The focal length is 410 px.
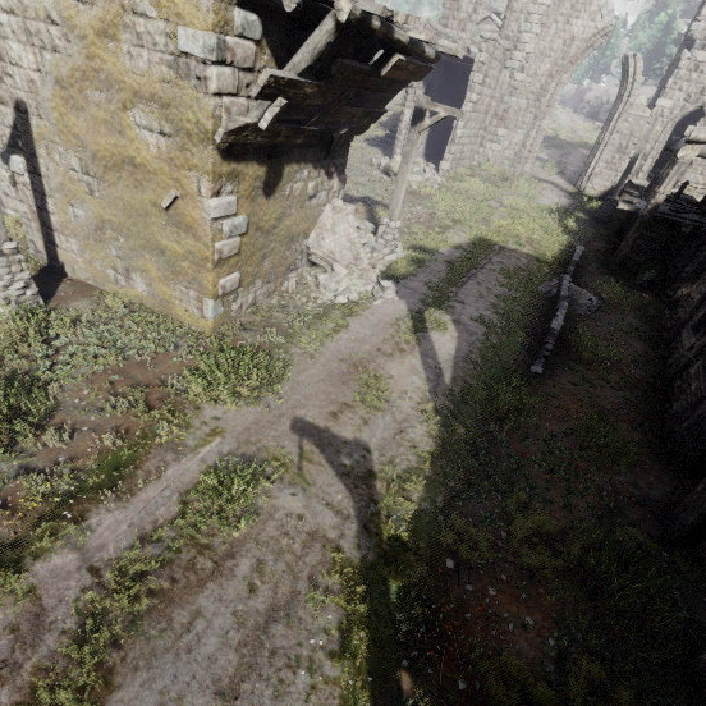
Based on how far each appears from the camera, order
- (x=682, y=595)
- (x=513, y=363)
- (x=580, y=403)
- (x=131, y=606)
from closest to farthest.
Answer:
(x=131, y=606) → (x=682, y=595) → (x=580, y=403) → (x=513, y=363)

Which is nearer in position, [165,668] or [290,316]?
[165,668]

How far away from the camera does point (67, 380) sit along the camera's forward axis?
772 centimetres

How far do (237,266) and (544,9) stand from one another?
24.8 metres

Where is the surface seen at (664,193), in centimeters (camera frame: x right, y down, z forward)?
(1095, -558, 1459)

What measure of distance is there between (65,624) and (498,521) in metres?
6.03

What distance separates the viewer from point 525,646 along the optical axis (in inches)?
209

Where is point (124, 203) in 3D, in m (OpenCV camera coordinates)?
(-4.81, -3.13, 8.68)

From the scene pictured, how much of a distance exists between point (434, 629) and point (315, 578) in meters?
1.69

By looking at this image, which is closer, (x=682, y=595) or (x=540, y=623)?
(x=540, y=623)

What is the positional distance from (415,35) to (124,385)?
28.5 ft

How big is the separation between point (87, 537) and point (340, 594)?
342 centimetres

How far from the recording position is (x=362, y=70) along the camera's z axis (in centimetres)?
799

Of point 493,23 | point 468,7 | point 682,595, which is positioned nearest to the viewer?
point 682,595

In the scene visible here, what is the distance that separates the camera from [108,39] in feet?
23.5

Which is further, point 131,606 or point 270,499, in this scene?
point 270,499

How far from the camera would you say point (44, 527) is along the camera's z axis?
5.39 meters

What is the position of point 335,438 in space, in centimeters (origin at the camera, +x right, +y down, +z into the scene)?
(-32, 157, 746)

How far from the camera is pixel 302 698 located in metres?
4.39

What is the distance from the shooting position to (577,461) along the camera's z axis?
8.14 meters

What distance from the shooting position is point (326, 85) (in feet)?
25.0

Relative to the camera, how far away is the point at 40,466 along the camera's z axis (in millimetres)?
6303

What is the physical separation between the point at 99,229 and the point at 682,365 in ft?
46.6
